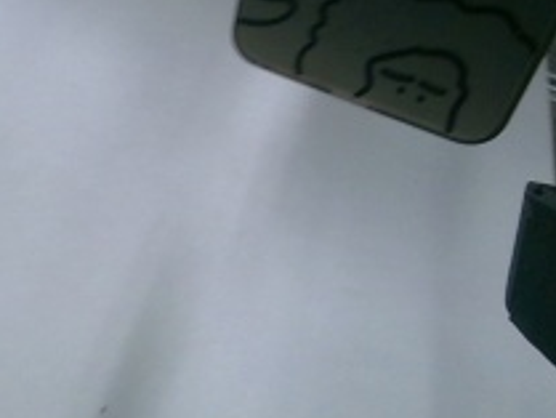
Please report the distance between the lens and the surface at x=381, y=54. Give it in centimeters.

15.6cm

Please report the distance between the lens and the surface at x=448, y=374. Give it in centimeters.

19.9cm

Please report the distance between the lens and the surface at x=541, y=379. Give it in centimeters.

20.5cm

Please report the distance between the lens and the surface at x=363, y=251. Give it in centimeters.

21.9cm

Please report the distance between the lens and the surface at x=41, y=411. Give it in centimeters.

16.4cm

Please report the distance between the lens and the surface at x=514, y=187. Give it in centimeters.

24.9cm

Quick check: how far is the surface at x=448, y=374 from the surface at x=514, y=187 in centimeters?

8.8cm

